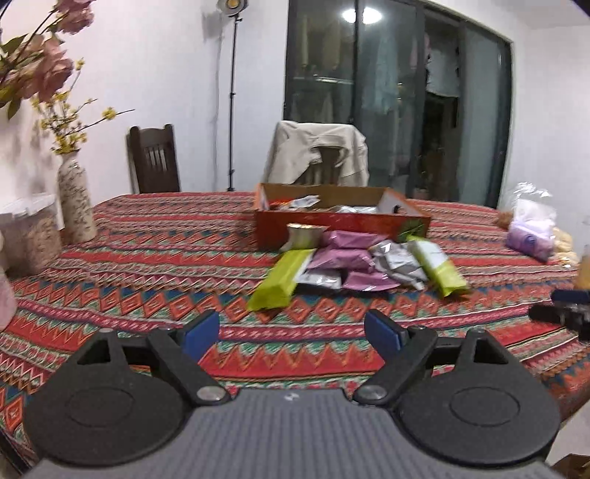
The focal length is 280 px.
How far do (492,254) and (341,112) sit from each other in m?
1.99

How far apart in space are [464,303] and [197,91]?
170.2cm

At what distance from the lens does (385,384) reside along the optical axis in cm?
6.3

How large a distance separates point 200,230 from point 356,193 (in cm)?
38.1

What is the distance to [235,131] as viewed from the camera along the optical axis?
179.8 cm

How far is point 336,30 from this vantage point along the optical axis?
176.9cm

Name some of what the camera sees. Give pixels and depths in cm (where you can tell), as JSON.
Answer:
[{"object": "lamp stand", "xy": [231, 103], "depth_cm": 168.8}, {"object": "snacks", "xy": [354, 264], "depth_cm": 36.4}, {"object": "beige jacket", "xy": [317, 153], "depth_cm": 139.6}, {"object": "open red box", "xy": [343, 221], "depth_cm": 45.3}, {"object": "dark chair", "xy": [155, 160], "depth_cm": 99.5}, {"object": "lidded jar", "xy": [35, 236]}]

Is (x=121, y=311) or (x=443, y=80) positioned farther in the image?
(x=443, y=80)

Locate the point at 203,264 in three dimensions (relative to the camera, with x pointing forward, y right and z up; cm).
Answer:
(41.0, -13.7, -2.8)

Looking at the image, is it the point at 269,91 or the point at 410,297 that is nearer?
the point at 410,297

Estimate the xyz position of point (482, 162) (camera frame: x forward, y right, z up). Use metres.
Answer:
(2.173, 1.882, 0.834)

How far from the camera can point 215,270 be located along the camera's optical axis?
15.63 inches

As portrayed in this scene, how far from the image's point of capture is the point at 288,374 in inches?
9.22

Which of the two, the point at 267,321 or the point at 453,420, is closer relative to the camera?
the point at 453,420

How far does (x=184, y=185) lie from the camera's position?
139.8 centimetres

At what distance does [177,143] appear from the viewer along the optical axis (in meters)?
1.25

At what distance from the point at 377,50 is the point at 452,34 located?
0.84 meters

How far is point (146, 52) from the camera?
780 millimetres
